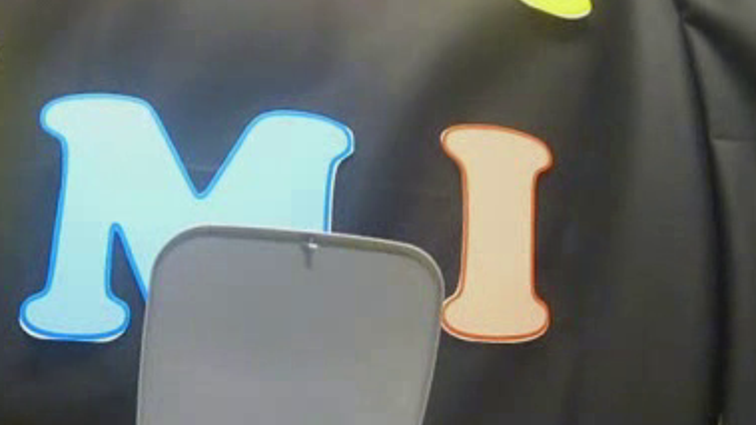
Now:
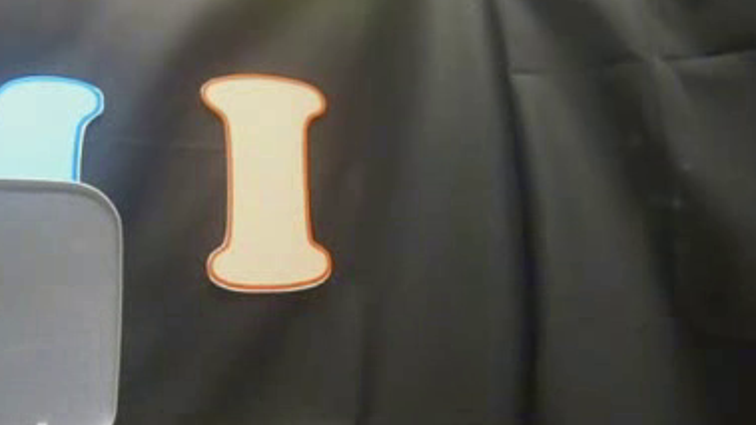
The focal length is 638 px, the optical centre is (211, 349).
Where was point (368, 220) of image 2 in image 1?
[581, 276]
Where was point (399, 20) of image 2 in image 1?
[613, 76]
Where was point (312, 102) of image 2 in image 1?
[540, 157]
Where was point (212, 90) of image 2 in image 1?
[451, 138]
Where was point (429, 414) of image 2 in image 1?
out of view
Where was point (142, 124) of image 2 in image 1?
[388, 168]
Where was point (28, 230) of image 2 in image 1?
[361, 288]
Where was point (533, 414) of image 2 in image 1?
out of view
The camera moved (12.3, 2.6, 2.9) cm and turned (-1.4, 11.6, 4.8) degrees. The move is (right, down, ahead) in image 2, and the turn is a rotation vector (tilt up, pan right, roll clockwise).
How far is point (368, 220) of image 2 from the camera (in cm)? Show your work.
Match in image 1: (581, 276)
Lens distortion: too large to triangulate
Depth by eye ≈ 78.8 cm
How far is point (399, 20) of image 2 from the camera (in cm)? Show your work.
Match in image 1: (613, 76)
Lens distortion: too large to triangulate
Depth by eye ≈ 78.2 cm
